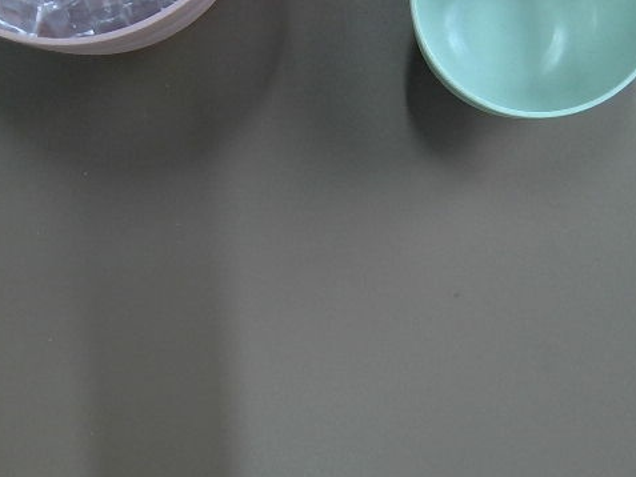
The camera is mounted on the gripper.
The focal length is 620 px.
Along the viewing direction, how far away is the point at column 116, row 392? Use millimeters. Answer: Roughly 381 millimeters
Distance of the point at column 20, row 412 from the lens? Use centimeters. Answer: Roughly 38.1 centimeters
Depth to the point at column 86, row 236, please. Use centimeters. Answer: Roughly 38.4 centimeters
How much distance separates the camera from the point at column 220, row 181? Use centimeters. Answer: Roughly 38.5 centimeters
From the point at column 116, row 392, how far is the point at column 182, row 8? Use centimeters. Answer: Roughly 23.3 centimeters
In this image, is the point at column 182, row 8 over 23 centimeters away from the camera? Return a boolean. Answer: True
